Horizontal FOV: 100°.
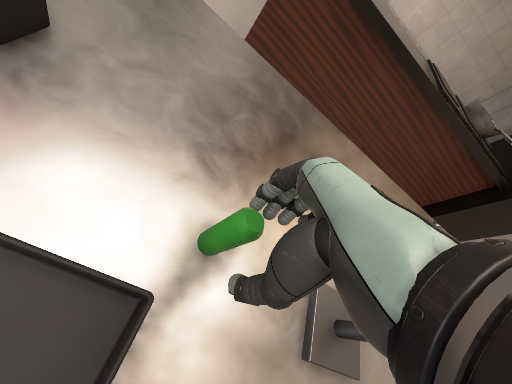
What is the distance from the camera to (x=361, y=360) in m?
0.296

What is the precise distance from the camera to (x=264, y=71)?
1.413 feet

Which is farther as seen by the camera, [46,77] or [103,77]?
[103,77]

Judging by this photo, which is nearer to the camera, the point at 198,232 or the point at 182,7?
the point at 198,232

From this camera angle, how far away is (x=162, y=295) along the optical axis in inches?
7.58

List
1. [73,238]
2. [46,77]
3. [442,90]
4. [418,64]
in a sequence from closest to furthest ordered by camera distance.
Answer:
[73,238]
[46,77]
[418,64]
[442,90]

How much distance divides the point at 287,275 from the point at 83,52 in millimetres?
308

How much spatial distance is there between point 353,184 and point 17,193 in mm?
236

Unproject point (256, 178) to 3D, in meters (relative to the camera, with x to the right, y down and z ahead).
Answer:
(0.001, -0.019, 0.310)

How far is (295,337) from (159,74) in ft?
1.207

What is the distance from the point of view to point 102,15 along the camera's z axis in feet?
0.870

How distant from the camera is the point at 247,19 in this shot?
5.831 feet

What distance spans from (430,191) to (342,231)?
89.77 inches

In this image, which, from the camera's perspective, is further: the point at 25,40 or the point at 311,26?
the point at 311,26

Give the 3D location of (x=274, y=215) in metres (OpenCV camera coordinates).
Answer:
(0.018, 0.023, 0.213)

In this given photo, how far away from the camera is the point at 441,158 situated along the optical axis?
1.578 m

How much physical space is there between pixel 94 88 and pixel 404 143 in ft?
6.071

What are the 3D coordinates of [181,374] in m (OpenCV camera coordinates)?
(-0.062, 0.152, 0.180)

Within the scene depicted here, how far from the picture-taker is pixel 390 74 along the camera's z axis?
1261mm

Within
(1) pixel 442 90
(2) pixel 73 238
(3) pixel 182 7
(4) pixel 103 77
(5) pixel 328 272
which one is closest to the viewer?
(5) pixel 328 272

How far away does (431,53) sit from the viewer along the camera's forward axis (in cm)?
161.6

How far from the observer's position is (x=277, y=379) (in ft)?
0.730

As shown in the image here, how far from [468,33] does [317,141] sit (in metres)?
1.954
